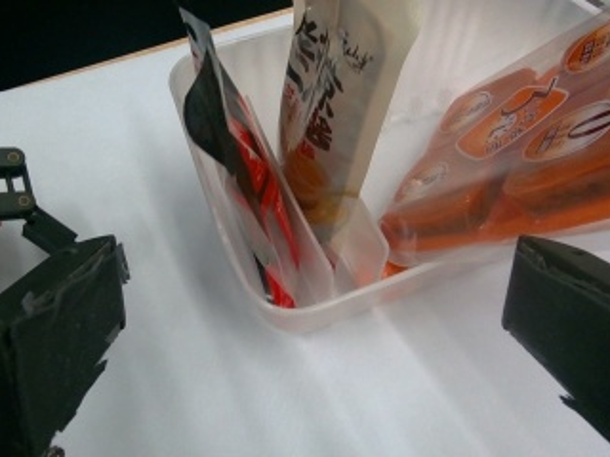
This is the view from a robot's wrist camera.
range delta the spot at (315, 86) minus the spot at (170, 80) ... -4 centimeters.
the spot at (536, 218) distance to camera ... 17 centimeters.
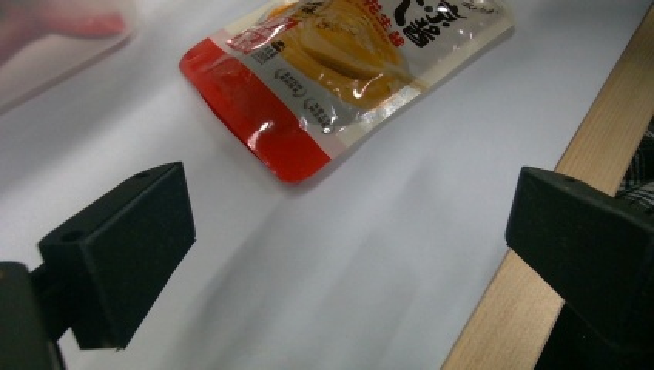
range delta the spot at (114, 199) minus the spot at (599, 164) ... -8 centimeters.
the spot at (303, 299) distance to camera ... 12 centimeters.
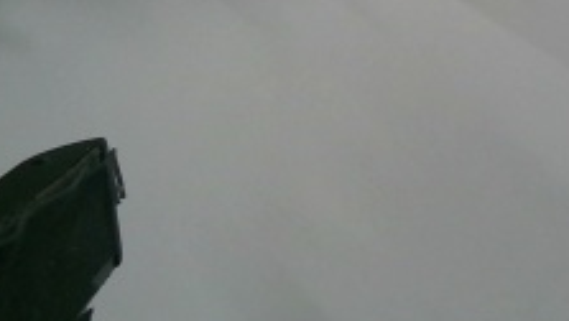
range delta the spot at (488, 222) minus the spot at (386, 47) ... -6 centimeters.
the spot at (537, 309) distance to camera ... 19 centimeters.
